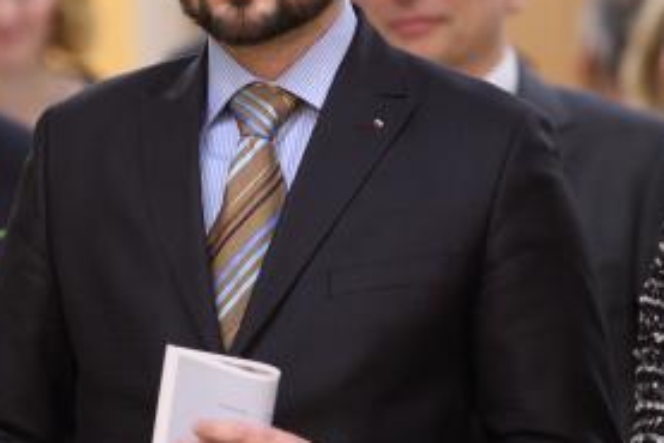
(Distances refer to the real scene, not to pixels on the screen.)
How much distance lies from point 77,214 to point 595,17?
6.78m

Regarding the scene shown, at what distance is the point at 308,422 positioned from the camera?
3855 mm

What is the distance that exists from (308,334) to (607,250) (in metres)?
2.07

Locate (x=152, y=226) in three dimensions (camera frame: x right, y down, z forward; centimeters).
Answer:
(-20, 1, 400)

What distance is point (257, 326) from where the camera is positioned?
3.86 m

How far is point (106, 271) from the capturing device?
402 cm

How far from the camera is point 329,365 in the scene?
385cm

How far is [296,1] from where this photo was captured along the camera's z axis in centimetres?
395

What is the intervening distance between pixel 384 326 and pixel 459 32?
2.51 metres

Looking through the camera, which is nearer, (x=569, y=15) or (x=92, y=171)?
(x=92, y=171)

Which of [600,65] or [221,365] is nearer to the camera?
[221,365]

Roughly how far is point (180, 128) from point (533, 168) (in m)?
0.41

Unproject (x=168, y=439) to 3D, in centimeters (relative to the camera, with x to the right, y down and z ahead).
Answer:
(-16, 22, 366)

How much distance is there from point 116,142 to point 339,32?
0.28 metres

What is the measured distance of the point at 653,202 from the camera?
19.3ft

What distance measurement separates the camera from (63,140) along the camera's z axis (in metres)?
4.19

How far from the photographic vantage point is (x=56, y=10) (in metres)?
9.79

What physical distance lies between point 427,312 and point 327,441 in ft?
0.59

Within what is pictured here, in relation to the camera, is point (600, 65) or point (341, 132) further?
point (600, 65)

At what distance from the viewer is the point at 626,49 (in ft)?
34.4

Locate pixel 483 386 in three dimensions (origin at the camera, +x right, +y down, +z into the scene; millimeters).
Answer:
(167, 183, 3998)
